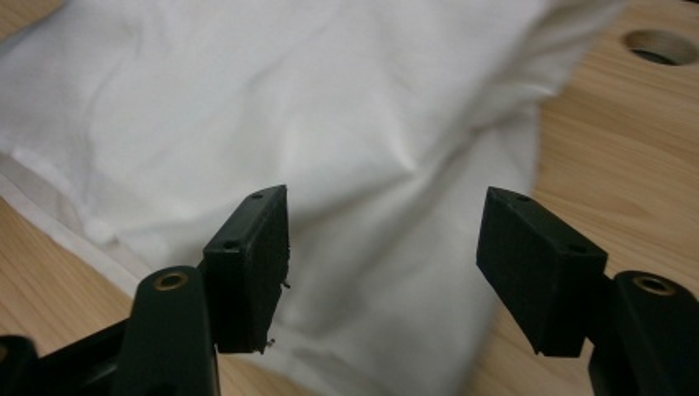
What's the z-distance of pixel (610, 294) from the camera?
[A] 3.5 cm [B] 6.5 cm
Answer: [B]
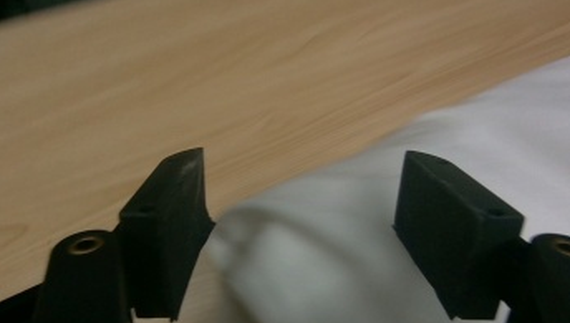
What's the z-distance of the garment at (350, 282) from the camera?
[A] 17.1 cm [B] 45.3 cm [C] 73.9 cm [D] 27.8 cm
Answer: [A]
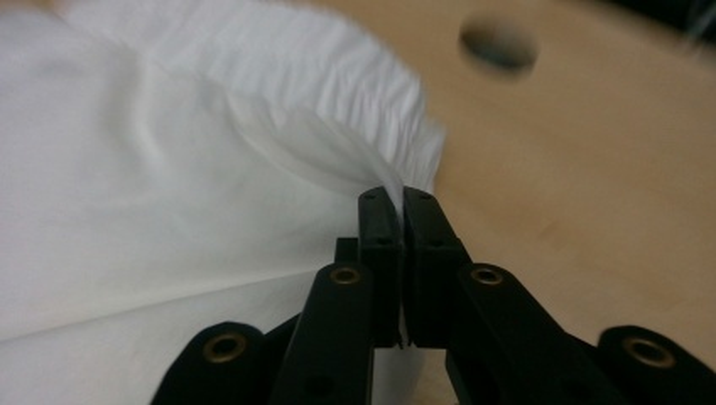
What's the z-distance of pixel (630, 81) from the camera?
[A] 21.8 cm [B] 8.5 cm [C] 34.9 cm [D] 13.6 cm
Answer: [A]
